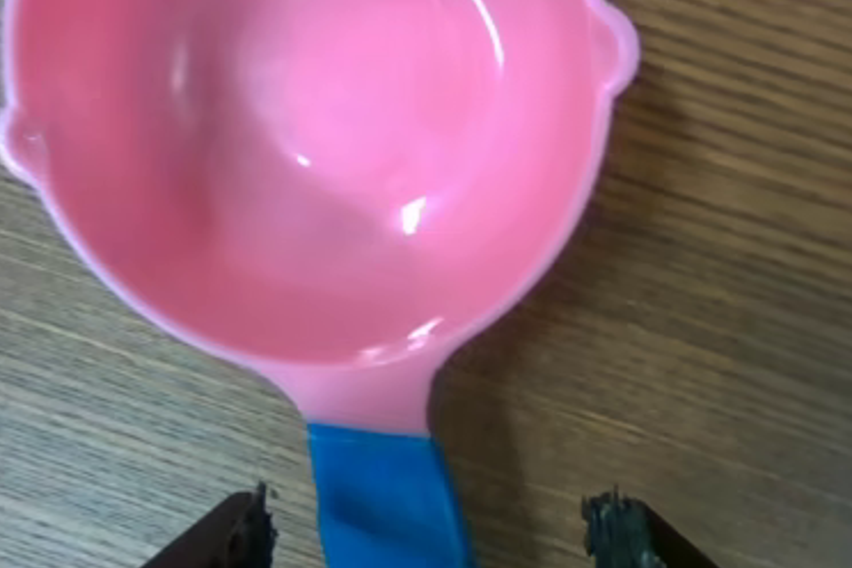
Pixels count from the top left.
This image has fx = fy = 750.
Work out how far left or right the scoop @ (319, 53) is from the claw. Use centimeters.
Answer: 2.0 centimeters to the left
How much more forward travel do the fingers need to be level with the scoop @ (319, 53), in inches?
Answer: 2.1 inches
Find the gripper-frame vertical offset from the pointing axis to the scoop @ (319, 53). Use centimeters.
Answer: 5.1 centimeters up
